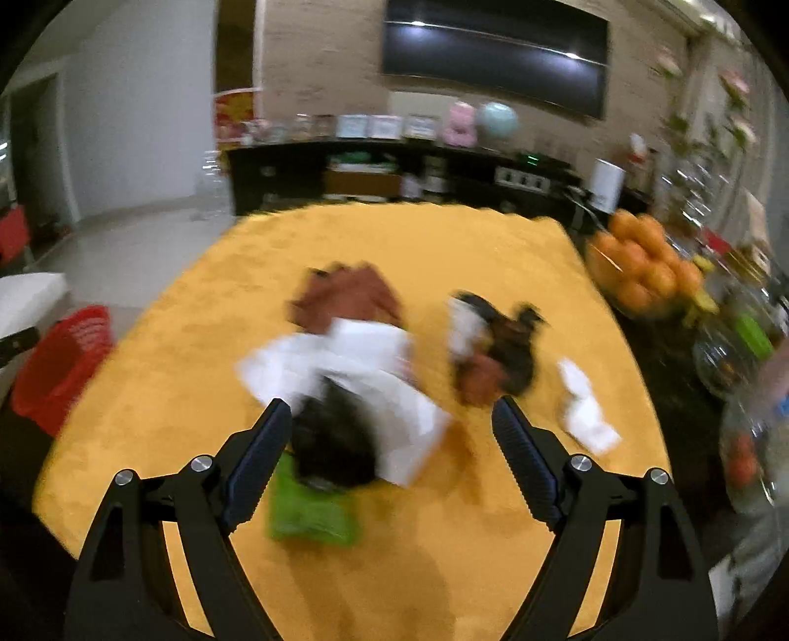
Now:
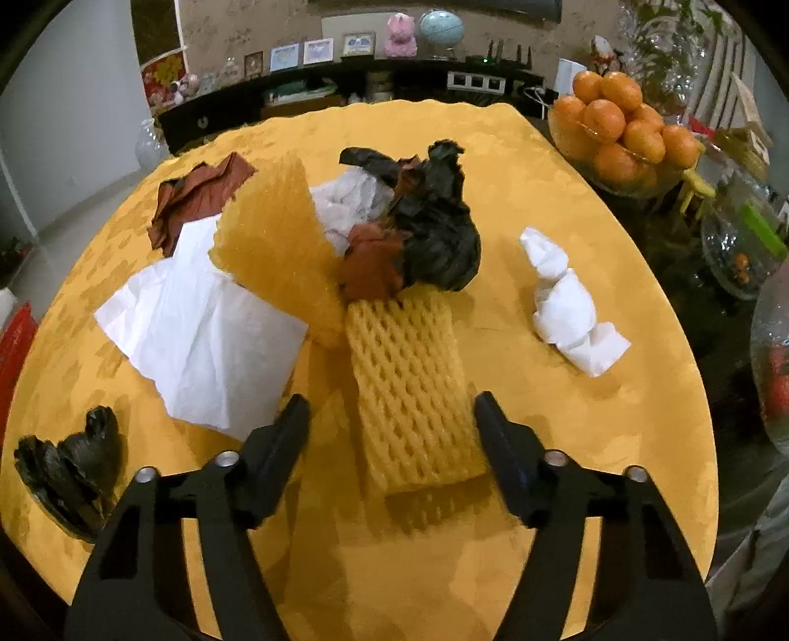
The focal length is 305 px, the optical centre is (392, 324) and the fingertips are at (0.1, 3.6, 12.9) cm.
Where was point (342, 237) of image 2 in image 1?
[456, 355]
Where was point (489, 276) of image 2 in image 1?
[537, 388]
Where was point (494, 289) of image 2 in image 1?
[539, 396]
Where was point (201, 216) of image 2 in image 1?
[348, 314]
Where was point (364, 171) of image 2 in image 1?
[473, 310]
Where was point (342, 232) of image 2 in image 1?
[456, 352]
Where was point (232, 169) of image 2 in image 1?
[369, 279]
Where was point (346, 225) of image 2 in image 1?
[460, 348]
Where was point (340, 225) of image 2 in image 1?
[455, 347]
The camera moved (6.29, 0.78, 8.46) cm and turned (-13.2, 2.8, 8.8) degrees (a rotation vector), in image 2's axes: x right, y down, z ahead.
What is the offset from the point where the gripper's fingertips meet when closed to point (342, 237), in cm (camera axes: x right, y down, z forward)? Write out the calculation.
Same point in image 1: (456, 355)
Lens distortion: small
With the camera's turn undone = (456, 355) rotated by (13.2, -2.8, -8.8) degrees = (440, 276)
Disparity in x = 440 − 342 = 98 px
Pixels from centre = 440 − 392 = 48 px
Depth = (focal length × move right − pixels from centre × move ahead) ÷ disparity = (305 × 6.29 − 48 × 8.46) ÷ 98 = (1918.45 − 406.08) ÷ 98 = 1512.37 ÷ 98 = 15.4 cm
Right of the camera ≈ -2.6 cm
Down from the camera ≈ -4.6 cm
From the fingertips = (right, down, depth) − fingertips = (-2.6, -4.6, 15.4) − (0.1, 3.6, 12.9) = (-2.7, -8.2, 2.5) cm
Would closing now pinch that exact spot? no
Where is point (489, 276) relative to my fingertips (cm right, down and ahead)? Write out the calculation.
Same point in image 1: (537, 388)
Lens distortion: too large to triangulate
Depth ≈ 16.6 cm
Right of the camera ≈ 5.6 cm
Down from the camera ≈ -2.7 cm
From the fingertips = (right, down, depth) − fingertips = (5.6, -2.7, 16.6) − (0.1, 3.6, 12.9) = (5.5, -6.3, 3.7) cm
Would closing now pinch that exact spot? no
